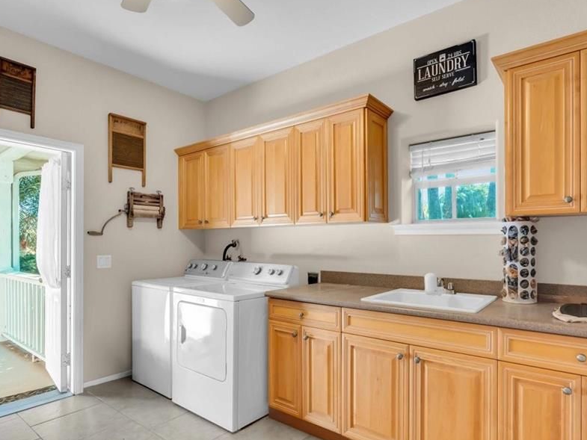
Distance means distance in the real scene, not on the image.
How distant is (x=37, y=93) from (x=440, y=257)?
335cm

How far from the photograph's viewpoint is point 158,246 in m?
3.73

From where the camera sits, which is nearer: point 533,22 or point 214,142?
point 533,22

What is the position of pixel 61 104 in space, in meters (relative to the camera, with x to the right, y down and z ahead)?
(-1.91, -0.95, 3.14)

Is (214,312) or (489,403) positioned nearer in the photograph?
(489,403)

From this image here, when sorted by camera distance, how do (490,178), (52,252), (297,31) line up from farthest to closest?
(52,252), (297,31), (490,178)

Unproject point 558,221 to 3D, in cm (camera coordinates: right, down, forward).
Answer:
(151, 1, 189)

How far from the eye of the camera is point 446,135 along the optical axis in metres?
2.36

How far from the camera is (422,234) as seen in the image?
2.44 metres

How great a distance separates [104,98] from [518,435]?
392cm

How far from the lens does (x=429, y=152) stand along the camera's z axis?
248cm

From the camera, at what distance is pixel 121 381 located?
3.32 meters

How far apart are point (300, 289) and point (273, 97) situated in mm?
1927

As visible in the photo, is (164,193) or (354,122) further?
(164,193)

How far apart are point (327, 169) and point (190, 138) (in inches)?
82.7

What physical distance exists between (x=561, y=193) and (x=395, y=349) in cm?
115

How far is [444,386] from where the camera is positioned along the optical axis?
1684 millimetres

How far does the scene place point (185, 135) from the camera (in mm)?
4033

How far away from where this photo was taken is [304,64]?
324cm

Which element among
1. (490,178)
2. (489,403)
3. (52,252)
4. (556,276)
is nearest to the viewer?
(489,403)

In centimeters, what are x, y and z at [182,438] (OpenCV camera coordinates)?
(-72, 144, 234)

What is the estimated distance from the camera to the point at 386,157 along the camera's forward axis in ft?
8.64

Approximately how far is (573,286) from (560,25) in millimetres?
1502
